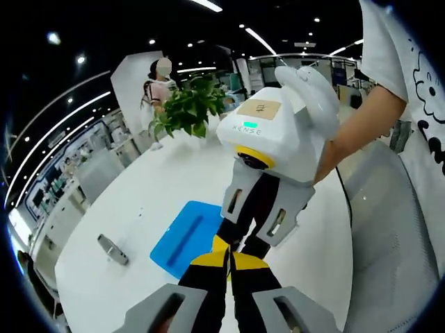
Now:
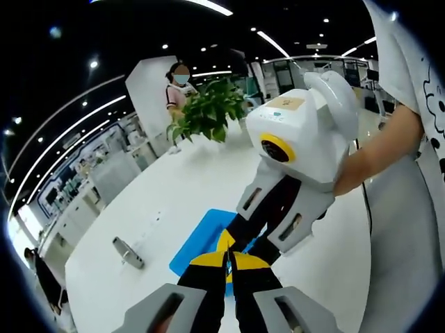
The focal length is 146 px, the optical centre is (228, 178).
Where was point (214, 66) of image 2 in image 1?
[200, 62]
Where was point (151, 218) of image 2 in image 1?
[133, 215]
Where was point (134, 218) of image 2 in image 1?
[118, 215]
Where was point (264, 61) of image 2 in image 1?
[250, 58]
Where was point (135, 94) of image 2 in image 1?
[120, 90]
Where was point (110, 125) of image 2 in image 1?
[94, 122]
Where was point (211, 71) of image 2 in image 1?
[196, 67]
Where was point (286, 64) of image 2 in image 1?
[272, 61]
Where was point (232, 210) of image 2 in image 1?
[212, 203]
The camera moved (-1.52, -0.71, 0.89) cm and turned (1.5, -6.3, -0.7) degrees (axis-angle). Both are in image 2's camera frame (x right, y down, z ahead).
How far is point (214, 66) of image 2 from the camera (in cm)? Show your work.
Match in image 1: (200, 62)
Lens distortion: too large to triangulate
Estimated depth ≈ 400.5 cm
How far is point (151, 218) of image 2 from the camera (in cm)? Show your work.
Match in image 1: (133, 215)
Lens distortion: too large to triangulate
Estimated depth ≈ 46.2 cm
